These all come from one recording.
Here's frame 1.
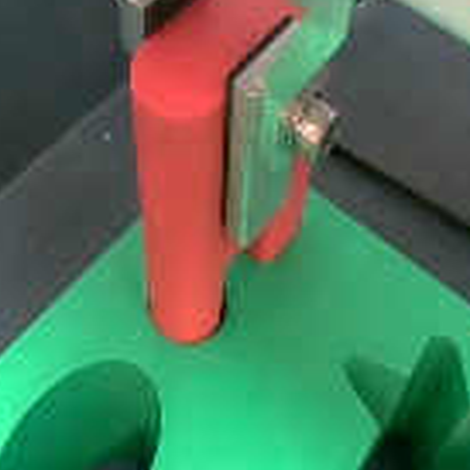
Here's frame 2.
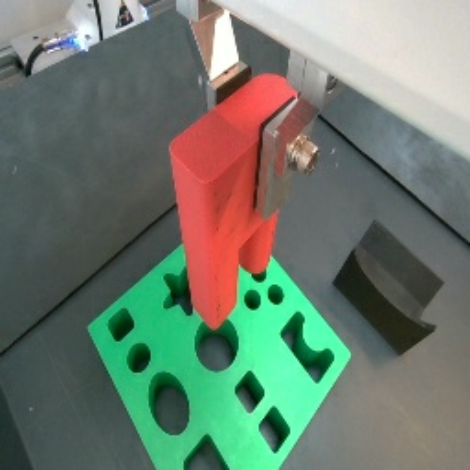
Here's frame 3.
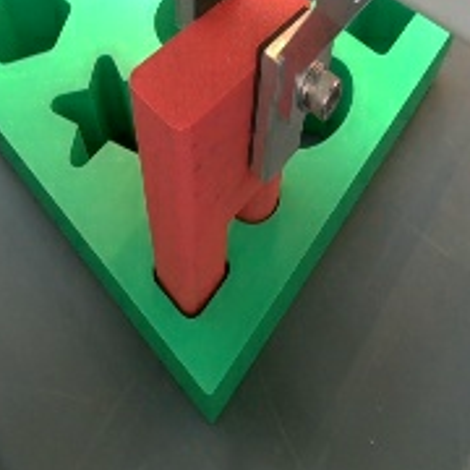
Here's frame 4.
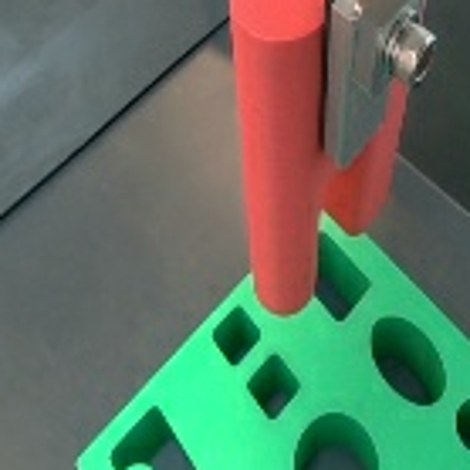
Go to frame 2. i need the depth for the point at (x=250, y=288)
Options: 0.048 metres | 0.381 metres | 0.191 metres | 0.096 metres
0.381 metres
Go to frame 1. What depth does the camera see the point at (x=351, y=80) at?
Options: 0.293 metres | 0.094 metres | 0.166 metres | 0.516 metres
0.293 metres
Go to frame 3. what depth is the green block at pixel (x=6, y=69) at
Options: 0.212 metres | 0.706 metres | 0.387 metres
0.212 metres
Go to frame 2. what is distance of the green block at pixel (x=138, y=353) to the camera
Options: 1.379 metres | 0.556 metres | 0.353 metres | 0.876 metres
0.353 metres
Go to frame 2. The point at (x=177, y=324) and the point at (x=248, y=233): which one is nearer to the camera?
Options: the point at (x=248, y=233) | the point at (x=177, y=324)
the point at (x=248, y=233)
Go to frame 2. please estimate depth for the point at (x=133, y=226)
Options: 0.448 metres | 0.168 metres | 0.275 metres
0.448 metres
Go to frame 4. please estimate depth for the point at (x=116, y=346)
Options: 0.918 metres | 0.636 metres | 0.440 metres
0.440 metres
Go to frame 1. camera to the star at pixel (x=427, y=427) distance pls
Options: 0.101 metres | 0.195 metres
0.195 metres
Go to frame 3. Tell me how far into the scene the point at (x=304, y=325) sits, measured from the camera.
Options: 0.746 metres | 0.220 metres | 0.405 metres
0.220 metres
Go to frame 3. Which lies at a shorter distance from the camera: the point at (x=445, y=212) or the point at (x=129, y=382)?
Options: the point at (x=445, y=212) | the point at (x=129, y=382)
the point at (x=129, y=382)
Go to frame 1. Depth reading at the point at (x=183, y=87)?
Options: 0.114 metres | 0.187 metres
0.114 metres
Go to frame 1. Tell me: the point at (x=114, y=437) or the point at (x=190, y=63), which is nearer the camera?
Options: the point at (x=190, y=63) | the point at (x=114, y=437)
the point at (x=190, y=63)
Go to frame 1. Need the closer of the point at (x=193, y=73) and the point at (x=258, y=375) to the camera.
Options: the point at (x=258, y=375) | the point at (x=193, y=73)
the point at (x=193, y=73)
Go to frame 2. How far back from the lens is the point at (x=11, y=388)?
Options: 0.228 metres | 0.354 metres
0.354 metres
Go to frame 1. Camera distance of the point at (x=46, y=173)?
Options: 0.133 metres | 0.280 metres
0.280 metres
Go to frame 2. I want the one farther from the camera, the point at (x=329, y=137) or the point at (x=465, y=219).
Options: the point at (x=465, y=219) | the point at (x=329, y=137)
the point at (x=329, y=137)
